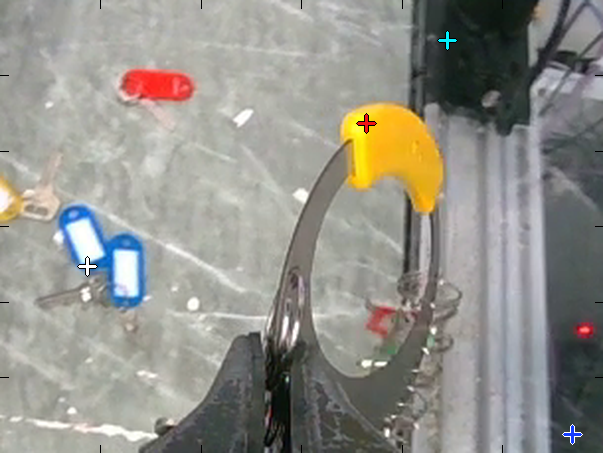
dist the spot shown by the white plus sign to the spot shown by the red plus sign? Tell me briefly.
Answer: About 34.9 centimetres.
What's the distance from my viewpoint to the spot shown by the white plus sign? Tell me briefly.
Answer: That's 47.7 centimetres.
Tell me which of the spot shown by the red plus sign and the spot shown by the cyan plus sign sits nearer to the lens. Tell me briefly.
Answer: Should be the spot shown by the red plus sign.
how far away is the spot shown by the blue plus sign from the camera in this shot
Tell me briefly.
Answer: Its depth is about 49.1 centimetres.
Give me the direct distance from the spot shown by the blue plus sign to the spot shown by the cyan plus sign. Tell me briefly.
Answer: Approximately 29.7 centimetres.
